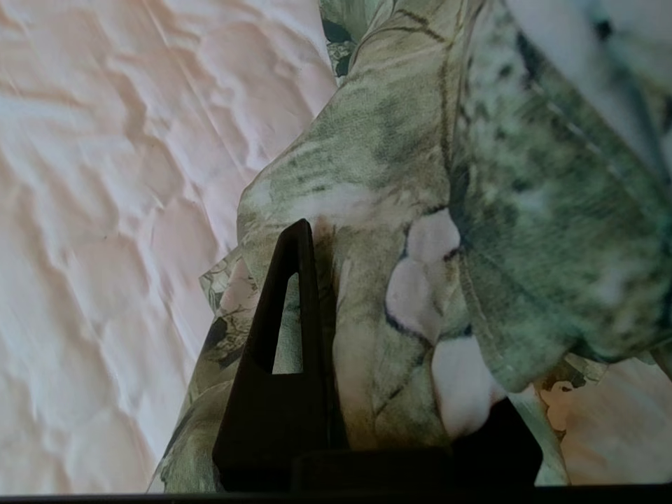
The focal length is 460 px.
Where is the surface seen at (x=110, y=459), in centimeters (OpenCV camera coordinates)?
(-18.5, 17.0, 35.2)

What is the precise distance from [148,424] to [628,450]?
0.379 m

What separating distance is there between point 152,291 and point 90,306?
0.054 metres

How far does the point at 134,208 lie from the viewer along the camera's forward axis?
38.1cm

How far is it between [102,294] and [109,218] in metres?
0.066

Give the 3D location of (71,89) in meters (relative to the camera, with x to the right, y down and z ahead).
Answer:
(-0.234, -0.144, 0.382)

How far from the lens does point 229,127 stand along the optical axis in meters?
0.397

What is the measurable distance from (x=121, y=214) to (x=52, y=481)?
0.740 feet

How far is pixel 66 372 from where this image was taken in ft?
1.177

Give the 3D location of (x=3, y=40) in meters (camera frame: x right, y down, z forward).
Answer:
(-0.295, -0.187, 0.377)

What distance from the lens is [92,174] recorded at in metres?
0.379

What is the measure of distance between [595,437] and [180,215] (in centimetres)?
38.2

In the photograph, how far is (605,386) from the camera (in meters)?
0.405

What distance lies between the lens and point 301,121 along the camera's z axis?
1.320ft

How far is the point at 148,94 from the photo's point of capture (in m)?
0.391

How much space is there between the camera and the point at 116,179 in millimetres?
381

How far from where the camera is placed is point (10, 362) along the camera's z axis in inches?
13.87

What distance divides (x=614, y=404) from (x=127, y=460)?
1.327 ft
